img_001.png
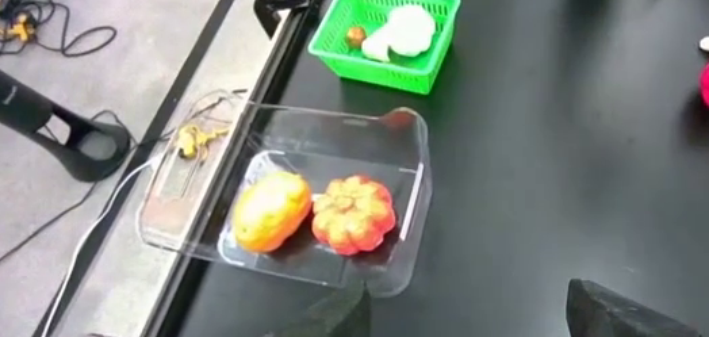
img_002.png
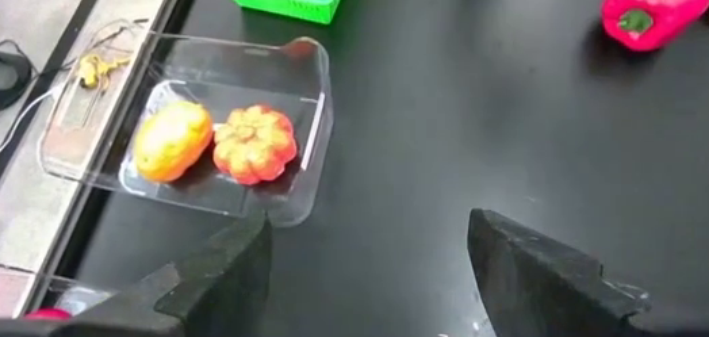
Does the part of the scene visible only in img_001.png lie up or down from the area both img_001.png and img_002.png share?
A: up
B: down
A
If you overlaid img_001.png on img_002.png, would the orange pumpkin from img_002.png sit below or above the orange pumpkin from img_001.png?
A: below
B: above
B
